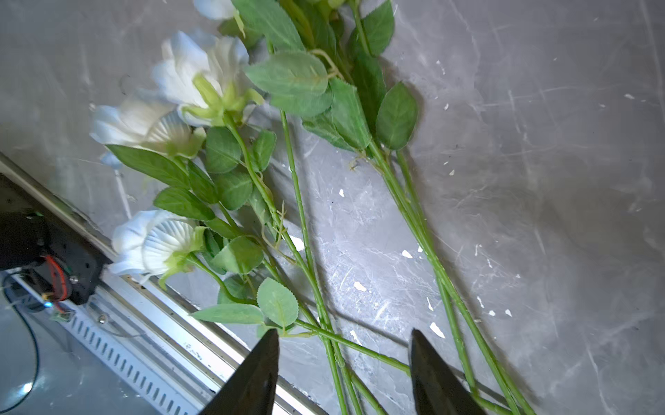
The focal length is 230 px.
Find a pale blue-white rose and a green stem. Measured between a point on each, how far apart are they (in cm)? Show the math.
Pale blue-white rose: at (144, 124), depth ≈ 19.3 cm
Green stem: at (402, 162), depth ≈ 20.3 cm
Gap across the image ≈ 21.9 cm
Depth gap = 20.3 − 19.3 = 1.0 cm
Distance = √(gap across the image² + depth gap²) = √(21.9² + 1.0²) = 21.9 cm
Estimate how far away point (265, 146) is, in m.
0.211
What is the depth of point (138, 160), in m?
0.185
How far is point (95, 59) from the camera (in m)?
0.271
